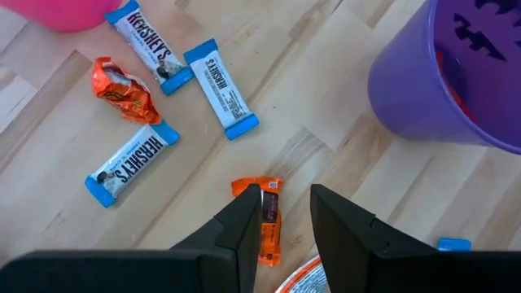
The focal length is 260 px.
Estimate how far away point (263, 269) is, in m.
0.26
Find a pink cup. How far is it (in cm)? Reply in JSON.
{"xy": [66, 15], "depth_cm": 22.4}
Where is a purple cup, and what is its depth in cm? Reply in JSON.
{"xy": [470, 27], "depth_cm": 24.6}
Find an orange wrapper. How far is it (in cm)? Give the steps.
Position in the image: (118, 88)
Edge pixels: (93, 67), (159, 122)
Apparent span = √((159 - 93)² + (122 - 67)²) = 86 px
True span ≈ 7.2 cm
Distance = focal length · true span / apparent span = 260 · 7.2 / 86 = 21.8 cm
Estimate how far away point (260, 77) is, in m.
0.27
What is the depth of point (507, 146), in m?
0.16
